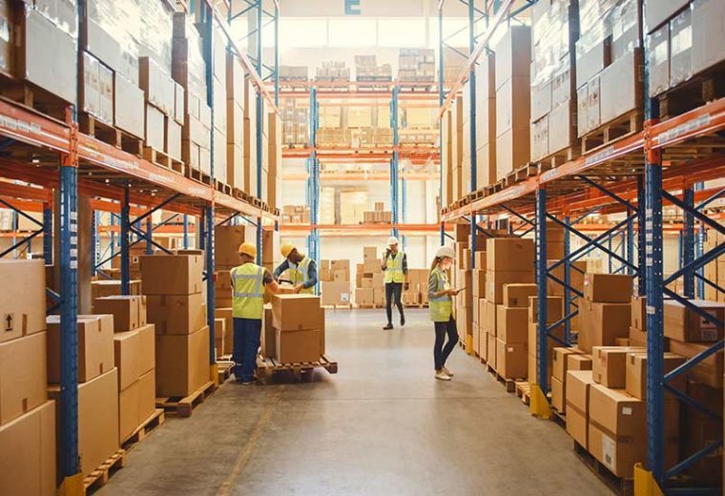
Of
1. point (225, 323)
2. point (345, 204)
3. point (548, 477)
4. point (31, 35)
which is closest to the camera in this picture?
point (31, 35)

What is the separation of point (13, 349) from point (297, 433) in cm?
285

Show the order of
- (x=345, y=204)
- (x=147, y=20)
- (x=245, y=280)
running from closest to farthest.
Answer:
(x=147, y=20) < (x=245, y=280) < (x=345, y=204)

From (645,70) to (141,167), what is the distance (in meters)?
4.11

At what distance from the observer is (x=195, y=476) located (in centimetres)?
448

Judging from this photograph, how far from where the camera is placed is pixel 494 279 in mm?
7715

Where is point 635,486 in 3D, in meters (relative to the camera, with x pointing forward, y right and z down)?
(3.93, 1.87, 1.64)

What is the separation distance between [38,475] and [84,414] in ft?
2.02

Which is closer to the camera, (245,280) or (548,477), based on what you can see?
(548,477)

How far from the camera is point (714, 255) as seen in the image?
3.89 m

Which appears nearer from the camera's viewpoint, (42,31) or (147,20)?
(42,31)

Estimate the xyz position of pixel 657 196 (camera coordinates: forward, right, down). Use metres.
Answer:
(3.86, 1.98, -0.35)

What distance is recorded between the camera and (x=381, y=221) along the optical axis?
652 inches

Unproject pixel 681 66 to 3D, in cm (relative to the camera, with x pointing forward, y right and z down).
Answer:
(351, 195, -111)

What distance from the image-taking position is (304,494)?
13.5 ft

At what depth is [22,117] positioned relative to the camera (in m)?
3.24

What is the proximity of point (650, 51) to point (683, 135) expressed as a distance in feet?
2.77

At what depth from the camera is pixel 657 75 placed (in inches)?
148

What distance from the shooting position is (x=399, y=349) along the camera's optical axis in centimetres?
1007

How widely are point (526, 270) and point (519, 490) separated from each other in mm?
4009

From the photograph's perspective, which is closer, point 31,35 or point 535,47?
point 31,35

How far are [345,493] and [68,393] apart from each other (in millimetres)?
2042

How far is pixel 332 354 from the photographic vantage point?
31.7ft
